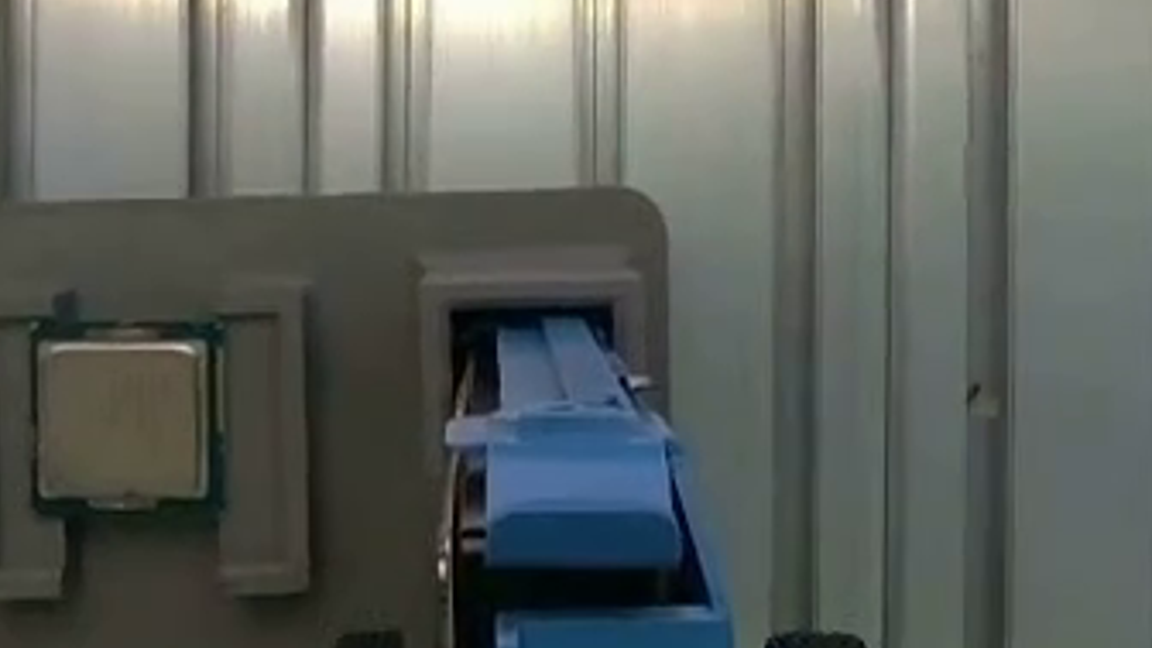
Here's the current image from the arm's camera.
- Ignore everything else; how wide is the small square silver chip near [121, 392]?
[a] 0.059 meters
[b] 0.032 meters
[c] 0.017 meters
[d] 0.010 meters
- b
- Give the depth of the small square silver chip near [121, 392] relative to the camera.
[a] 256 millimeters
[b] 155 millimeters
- a
